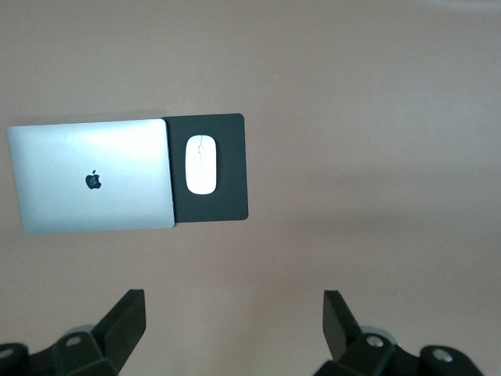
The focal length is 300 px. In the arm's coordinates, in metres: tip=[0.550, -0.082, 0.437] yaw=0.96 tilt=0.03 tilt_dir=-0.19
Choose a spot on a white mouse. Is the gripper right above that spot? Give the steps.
White mouse: at (200, 146)
Going straight down, the gripper lands at: (245, 197)
Error right in the picture ≈ -0.083 m
Error up in the picture ≈ 0.102 m
Picture right, in the arm's axes = (cos(yaw), sin(yaw)) = (cos(0.96), sin(0.96)) = (0.574, 0.819)
Picture up, in the arm's axes = (-sin(yaw), cos(yaw)) = (-0.819, 0.574)
Move = error right × picture right + error up × picture up = -0.083 × (0.574, 0.819) + 0.102 × (-0.819, 0.574) = (-0.131, -0.009) m
Target = tip + move = (0.550, -0.082) + (-0.131, -0.009) = (0.419, -0.091) m
Length of the move = √((-0.131)² + (-0.009)²) = 0.131 m
Lined up (within 0.02 m)? 0.131 ≥ 0.02, so no
